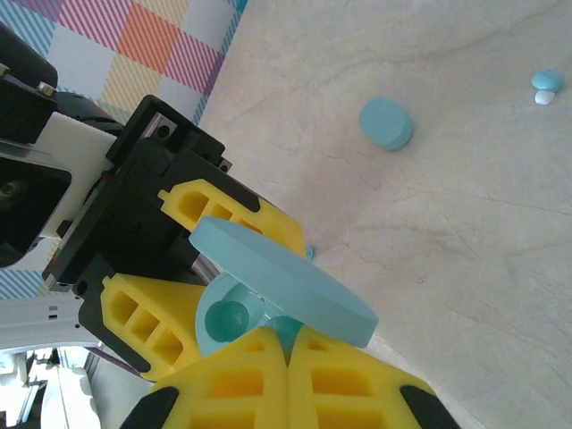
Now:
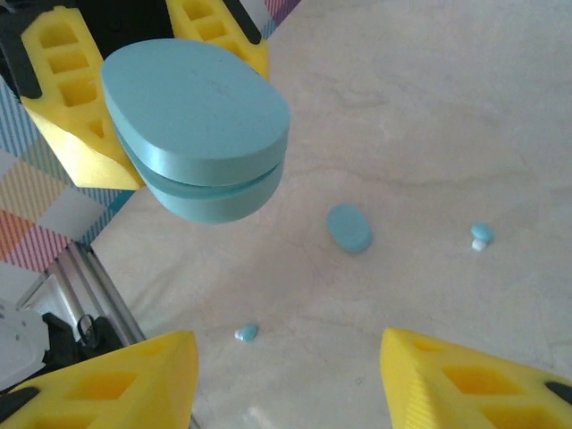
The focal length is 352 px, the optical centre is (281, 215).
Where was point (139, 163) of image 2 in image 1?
moved
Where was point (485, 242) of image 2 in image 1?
[553, 92]
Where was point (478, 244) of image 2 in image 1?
[543, 97]
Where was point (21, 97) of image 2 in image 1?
moved
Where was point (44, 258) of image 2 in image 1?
hidden
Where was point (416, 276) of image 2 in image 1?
[469, 156]
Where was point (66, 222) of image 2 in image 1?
hidden
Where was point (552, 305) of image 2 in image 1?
out of view
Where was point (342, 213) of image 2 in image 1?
[374, 108]
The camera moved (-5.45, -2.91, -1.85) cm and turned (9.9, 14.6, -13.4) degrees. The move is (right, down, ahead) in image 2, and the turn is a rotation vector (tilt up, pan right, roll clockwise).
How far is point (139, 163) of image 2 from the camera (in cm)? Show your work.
In image 1: it moved, so can't triangulate
Depth by eye ~ 8.9 cm
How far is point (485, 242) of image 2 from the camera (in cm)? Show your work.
In image 1: (553, 92)
Lens distortion: small
Corrected for the turn = (553, 92) rotated by (-9.9, -14.6, 13.4) degrees = (437, 214)
Parallax in x = 437 - 485 = -48 px
Pixels from centre = 437 - 281 = 156 px
Depth = (focal length * move right - pixels from centre * move ahead) / parallax = (352 * (-5.45) - 156 * (-1.85)) / (-48) = (-1918.4 - (-288.6)) / (-48) = -1629.8 / (-48) = 34.0 cm
